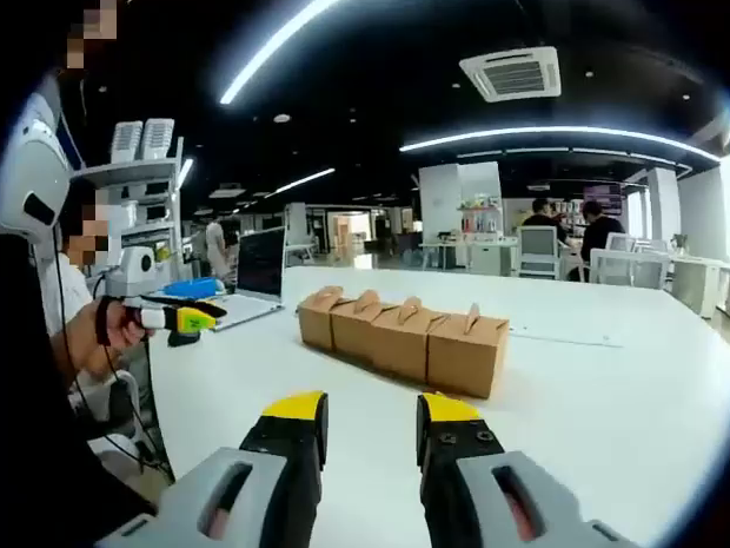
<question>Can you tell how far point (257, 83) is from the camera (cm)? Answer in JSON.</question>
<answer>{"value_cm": 195.3}</answer>
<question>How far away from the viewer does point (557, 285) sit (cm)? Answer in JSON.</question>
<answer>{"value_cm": 73.2}</answer>
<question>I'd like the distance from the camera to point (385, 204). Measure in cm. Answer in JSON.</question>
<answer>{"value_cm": 526.9}</answer>
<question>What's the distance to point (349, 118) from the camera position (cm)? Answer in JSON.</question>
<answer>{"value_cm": 305.8}</answer>
